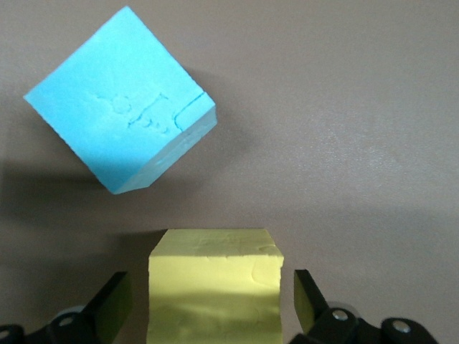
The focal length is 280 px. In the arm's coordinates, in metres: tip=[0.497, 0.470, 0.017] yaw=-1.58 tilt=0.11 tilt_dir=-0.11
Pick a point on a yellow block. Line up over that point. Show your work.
Yellow block: pixel (213, 276)
Spot straight below the gripper: (212, 274)
Gap right in the picture ≈ 0.003 m
Gap up in the picture ≈ 0.014 m
Picture right, in the arm's axes = (cos(yaw), sin(yaw)) = (cos(-1.58), sin(-1.58)) = (-0.009, -1.000)
Picture up, in the arm's axes = (-sin(yaw), cos(yaw)) = (1.000, -0.009)
Move = gap right × picture right + gap up × picture up = 0.003 × (-0.009, -1.000) + 0.014 × (1.000, -0.009) = (0.014, -0.003) m
Goal = tip + move = (0.497, 0.470) + (0.014, -0.003) = (0.511, 0.467) m
Length of the move = √(0.014² + (-0.003)²) = 0.014 m
Lined up to begin with (within 0.02 m)? 0.014 < 0.02, so yes
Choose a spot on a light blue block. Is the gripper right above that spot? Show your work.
Light blue block: pixel (122, 100)
Spot straight below the gripper: (212, 274)
Gap right in the picture ≈ -0.037 m
Gap up in the picture ≈ 0.093 m
Picture right, in the arm's axes = (cos(yaw), sin(yaw)) = (cos(-1.58), sin(-1.58)) = (-0.009, -1.000)
Picture up, in the arm's axes = (-sin(yaw), cos(yaw)) = (1.000, -0.009)
Move = gap right × picture right + gap up × picture up = -0.037 × (-0.009, -1.000) + 0.093 × (1.000, -0.009) = (0.093, 0.036) m
Goal = tip + move = (0.497, 0.470) + (0.093, 0.036) = (0.590, 0.506) m
Length of the move = √(0.093² + 0.036²) = 0.100 m
Lined up (within 0.02 m)? 0.100 ≥ 0.02, so no
